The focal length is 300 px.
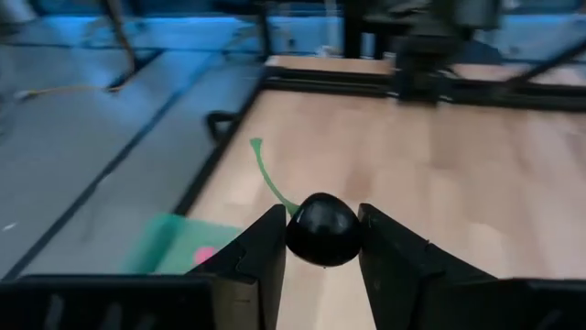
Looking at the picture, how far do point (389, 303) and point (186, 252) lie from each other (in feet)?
1.394

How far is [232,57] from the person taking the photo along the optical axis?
303.0cm

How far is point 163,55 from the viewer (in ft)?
10.520

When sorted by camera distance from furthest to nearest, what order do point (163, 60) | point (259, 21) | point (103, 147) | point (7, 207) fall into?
point (163, 60) → point (259, 21) → point (103, 147) → point (7, 207)

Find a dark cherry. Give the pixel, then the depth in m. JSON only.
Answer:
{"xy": [321, 228], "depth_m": 0.096}

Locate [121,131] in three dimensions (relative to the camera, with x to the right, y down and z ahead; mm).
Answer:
(-1356, -291, 2293)

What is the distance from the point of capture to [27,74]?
311.3cm

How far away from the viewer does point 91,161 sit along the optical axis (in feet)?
6.766

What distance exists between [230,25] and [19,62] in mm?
2405

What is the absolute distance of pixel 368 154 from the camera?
56.0cm

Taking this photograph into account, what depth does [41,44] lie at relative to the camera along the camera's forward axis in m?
3.613

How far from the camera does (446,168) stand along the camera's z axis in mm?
519

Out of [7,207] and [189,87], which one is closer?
[7,207]

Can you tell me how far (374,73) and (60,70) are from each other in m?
3.696

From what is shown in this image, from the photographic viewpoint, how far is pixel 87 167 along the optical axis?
2.026 metres

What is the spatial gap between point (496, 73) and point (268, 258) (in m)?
0.804

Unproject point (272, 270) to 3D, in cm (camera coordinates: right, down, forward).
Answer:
(-0.6, 2.4, 7.1)
